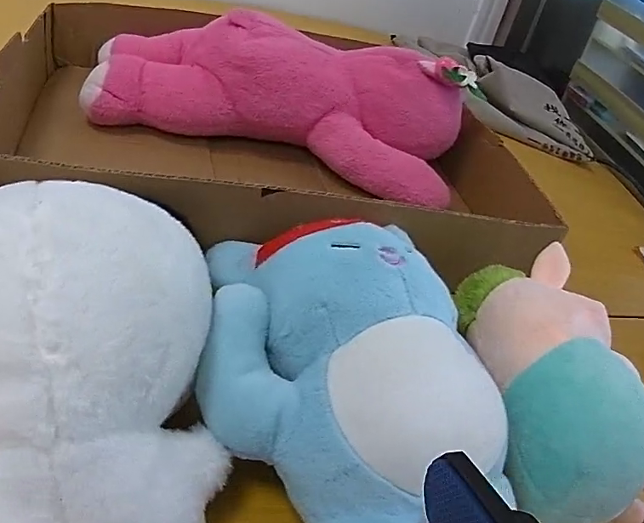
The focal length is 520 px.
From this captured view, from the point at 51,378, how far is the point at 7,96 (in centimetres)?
29.2

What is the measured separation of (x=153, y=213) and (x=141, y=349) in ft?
0.22

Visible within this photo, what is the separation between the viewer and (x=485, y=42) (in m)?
1.15

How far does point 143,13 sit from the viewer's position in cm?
50.3

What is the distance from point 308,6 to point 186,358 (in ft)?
3.16

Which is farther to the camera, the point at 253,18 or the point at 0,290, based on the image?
the point at 253,18

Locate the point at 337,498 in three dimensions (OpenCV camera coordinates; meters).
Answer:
(0.009, 0.096, 0.199)

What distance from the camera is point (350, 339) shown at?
9.15 inches

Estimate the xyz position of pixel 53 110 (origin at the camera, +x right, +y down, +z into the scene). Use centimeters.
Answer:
(-24.9, -15.1, 43.8)

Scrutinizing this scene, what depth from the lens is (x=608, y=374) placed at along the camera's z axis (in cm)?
26.7

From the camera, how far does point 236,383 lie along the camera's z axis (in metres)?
0.22

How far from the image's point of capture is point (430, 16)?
1071 millimetres

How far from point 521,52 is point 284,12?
580 millimetres

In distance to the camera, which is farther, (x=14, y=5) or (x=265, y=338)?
(x=14, y=5)

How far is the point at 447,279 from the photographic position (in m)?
0.40

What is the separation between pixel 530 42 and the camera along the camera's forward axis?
112.3 cm

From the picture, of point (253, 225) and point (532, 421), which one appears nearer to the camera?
point (532, 421)

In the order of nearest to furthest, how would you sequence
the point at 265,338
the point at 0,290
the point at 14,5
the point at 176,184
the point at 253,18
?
the point at 0,290
the point at 265,338
the point at 176,184
the point at 253,18
the point at 14,5

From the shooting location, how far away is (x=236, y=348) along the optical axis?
0.766 ft

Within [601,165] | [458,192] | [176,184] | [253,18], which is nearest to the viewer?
[176,184]

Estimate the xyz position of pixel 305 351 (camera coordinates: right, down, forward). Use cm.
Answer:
(-0.7, 4.1, 23.9)

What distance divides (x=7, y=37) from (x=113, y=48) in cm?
25.6

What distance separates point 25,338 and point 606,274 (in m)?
0.61
